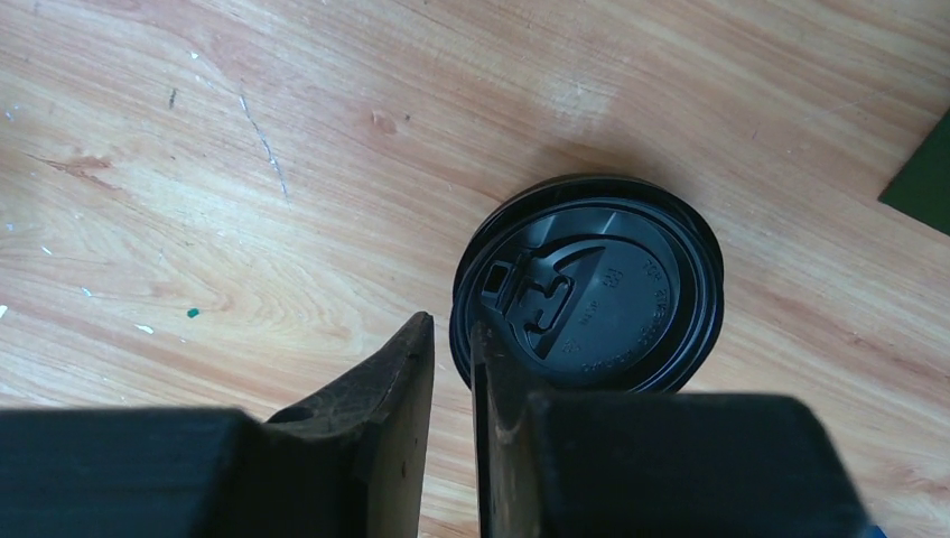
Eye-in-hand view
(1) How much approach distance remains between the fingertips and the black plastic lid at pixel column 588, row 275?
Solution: 2 centimeters
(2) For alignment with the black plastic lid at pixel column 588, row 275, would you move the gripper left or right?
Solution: right
